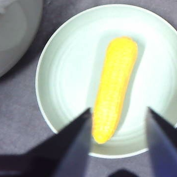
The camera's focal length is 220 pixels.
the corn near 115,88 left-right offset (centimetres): 0.4 left
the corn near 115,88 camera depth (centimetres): 26.0
